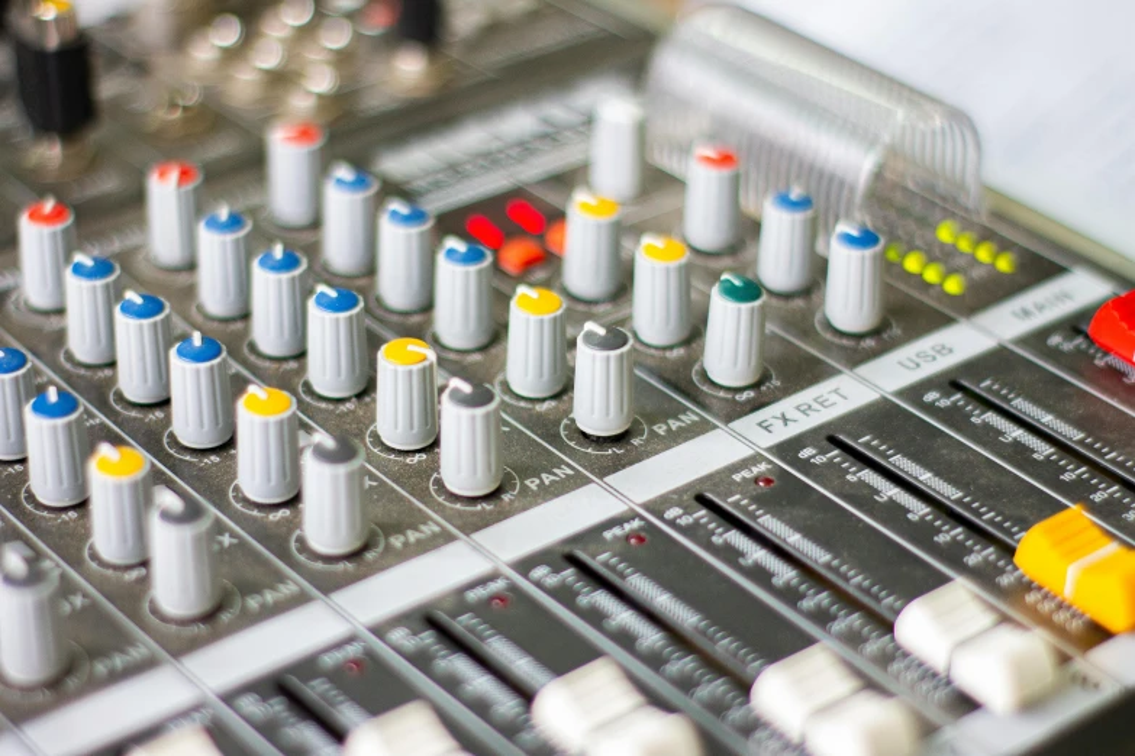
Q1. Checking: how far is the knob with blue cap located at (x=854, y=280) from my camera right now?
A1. Roughly 37.5 cm.

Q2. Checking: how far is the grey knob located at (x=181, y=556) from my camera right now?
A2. Roughly 31.2 cm.

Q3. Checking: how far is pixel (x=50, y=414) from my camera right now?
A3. Roughly 32.9 cm.

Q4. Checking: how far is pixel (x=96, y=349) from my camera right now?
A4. Roughly 36.4 cm.

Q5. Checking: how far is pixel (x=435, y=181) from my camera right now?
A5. Roughly 42.5 cm.

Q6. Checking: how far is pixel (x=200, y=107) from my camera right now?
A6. Roughly 44.3 cm.

